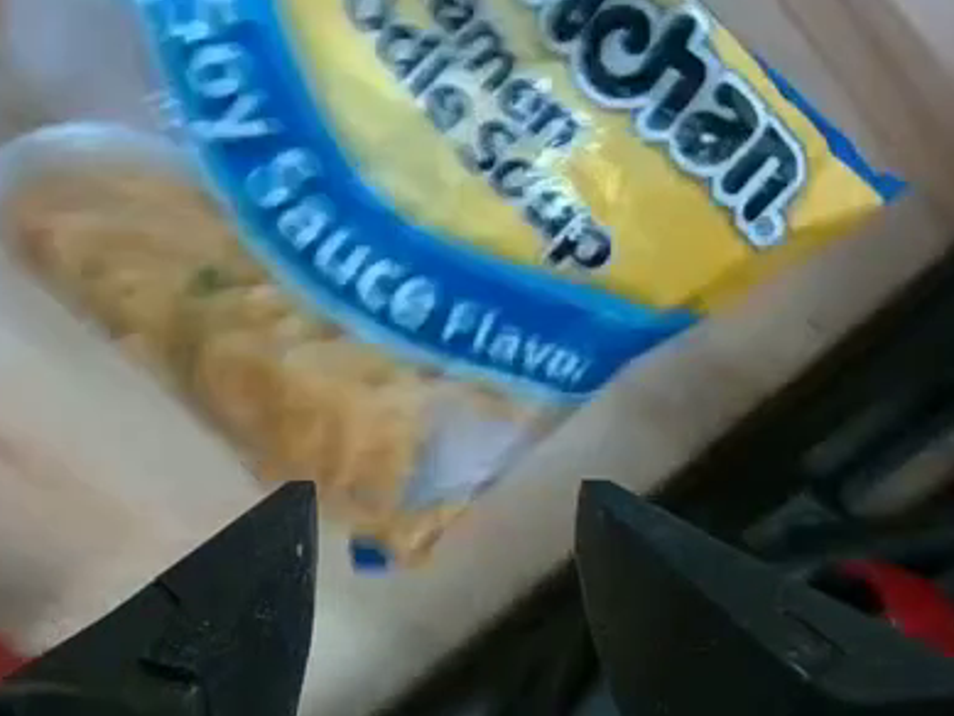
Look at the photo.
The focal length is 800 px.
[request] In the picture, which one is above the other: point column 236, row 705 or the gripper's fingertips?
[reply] the gripper's fingertips
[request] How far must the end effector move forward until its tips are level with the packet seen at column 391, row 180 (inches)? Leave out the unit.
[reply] 0.6
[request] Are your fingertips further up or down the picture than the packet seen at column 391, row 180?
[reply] down
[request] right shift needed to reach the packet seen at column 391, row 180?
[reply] no
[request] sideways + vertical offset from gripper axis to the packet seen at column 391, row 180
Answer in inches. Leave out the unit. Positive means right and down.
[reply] [-0.4, -1.8]
